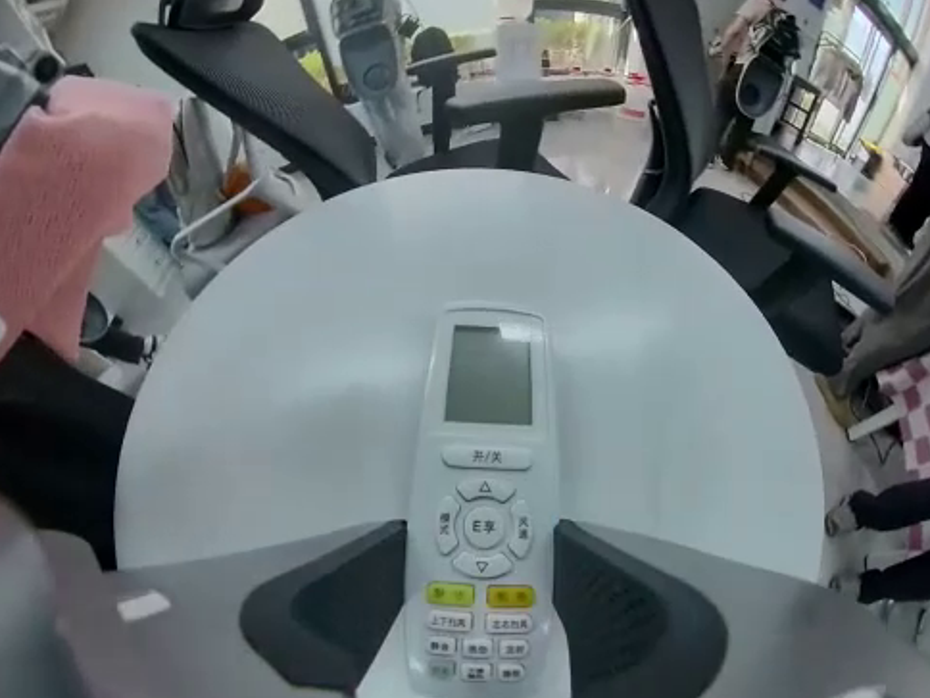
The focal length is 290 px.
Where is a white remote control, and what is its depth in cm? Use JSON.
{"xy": [479, 547], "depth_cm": 9.5}
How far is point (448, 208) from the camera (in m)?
0.23
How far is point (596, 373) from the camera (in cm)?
16.0
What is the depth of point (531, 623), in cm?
8.5
